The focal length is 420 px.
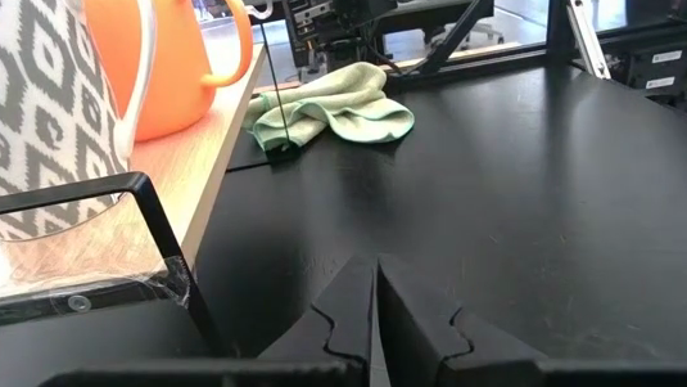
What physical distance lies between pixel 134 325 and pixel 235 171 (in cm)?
25.4

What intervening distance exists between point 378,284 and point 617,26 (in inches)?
33.30

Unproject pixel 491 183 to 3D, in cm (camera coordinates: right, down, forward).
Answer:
(14.8, -1.0, 41.9)

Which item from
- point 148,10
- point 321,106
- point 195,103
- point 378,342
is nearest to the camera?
point 148,10

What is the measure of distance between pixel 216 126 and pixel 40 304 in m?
0.143

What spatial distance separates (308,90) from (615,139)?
41.0cm

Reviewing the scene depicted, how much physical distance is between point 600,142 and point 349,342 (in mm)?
484

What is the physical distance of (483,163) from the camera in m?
0.454

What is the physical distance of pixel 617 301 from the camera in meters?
0.275

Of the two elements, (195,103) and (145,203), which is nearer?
(145,203)

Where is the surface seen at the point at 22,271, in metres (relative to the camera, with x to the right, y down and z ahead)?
(-0.119, 0.029, 0.150)

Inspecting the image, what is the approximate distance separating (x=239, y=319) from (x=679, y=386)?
313 mm

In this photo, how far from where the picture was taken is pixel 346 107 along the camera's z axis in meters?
0.630

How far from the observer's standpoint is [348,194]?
1.461 feet

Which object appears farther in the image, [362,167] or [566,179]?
[362,167]

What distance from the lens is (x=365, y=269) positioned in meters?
0.095

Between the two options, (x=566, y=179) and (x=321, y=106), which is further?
(x=321, y=106)

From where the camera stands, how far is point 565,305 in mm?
279

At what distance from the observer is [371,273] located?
9.2cm

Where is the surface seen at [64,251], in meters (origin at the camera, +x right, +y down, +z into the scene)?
(-0.107, 0.022, 0.156)

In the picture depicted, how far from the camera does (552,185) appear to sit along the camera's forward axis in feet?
1.303

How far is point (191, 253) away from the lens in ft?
0.509

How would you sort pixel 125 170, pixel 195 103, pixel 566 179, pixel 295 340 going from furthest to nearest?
1. pixel 566 179
2. pixel 195 103
3. pixel 125 170
4. pixel 295 340
